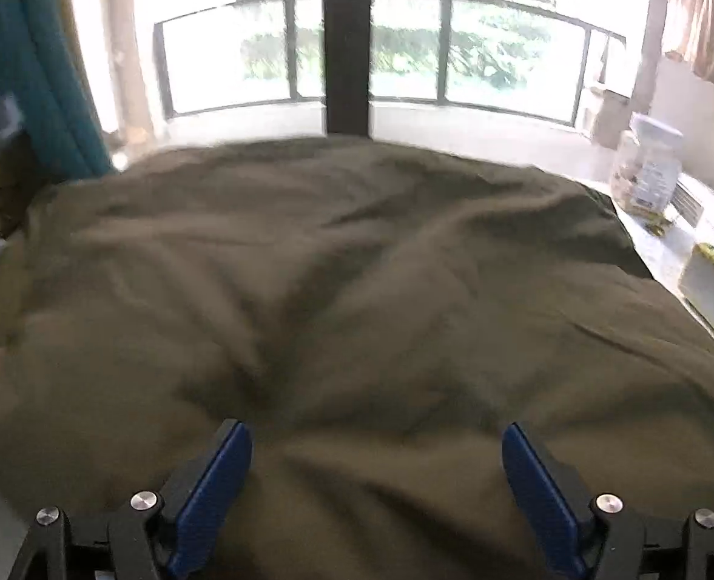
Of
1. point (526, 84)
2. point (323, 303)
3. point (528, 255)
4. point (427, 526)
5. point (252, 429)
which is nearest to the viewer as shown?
point (427, 526)

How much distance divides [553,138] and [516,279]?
178.3cm

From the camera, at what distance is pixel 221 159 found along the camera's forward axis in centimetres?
26.0

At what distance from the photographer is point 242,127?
1.686 meters

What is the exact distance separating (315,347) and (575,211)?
206 mm

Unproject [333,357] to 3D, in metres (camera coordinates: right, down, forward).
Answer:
(-0.009, 0.025, 0.140)

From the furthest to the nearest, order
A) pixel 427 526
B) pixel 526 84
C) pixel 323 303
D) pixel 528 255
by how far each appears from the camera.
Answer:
pixel 526 84, pixel 528 255, pixel 323 303, pixel 427 526

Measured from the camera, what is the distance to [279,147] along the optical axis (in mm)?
266

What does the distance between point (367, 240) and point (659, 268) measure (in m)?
0.268

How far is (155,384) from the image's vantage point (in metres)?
0.125

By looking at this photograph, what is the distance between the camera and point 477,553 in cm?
8.6

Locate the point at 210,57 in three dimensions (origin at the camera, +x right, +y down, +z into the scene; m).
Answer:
(-0.746, -1.192, 1.520)

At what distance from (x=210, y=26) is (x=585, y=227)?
195.2cm

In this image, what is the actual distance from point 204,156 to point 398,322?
0.701 ft

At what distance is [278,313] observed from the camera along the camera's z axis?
15.3 centimetres

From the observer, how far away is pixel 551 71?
1437 millimetres

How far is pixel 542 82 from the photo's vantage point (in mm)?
1486

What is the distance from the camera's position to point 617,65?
1.279 metres

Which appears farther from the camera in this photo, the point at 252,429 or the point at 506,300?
the point at 506,300

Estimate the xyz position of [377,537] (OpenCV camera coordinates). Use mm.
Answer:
(5, 72, 91)

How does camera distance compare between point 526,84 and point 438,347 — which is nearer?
point 438,347

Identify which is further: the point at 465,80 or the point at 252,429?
the point at 465,80

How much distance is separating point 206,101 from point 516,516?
82.32 inches
